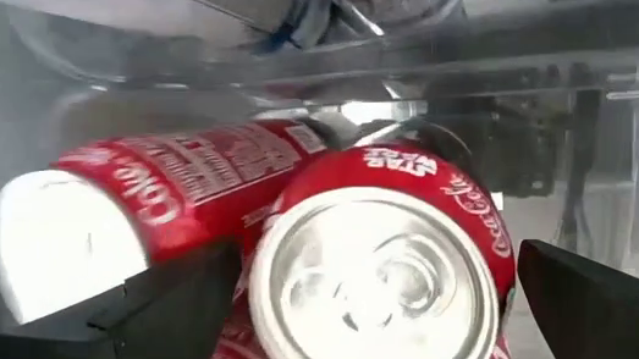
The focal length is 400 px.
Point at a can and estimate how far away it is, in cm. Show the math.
Pixel: (384, 272)
Edge pixels: (251, 273), (514, 273)
Size in the image = 514 - 251 = 263 px
True size ~ 6.1 cm
Depth = focal length * true size / size in the image = 400 * 6.1 / 263 = 9.3 cm
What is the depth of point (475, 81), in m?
0.19
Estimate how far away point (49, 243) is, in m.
0.10
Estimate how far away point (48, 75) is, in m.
0.24
